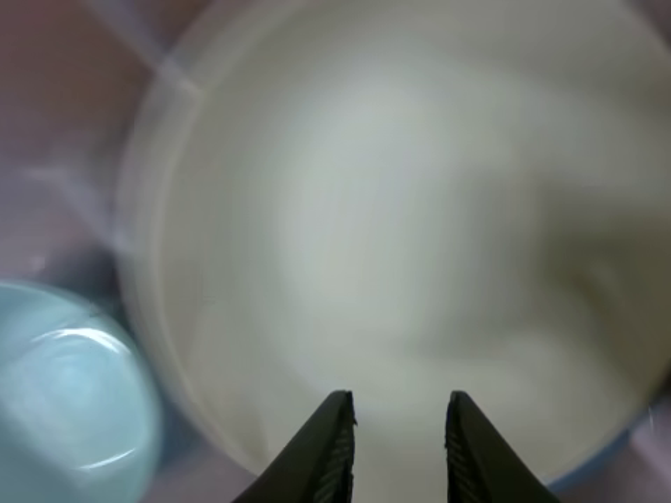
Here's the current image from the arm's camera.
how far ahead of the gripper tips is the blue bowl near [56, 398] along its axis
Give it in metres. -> Something like 0.095 meters.
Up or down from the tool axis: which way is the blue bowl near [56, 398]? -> Move the gripper down.
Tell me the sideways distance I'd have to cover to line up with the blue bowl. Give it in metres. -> 0.170 meters to the left, more or less.
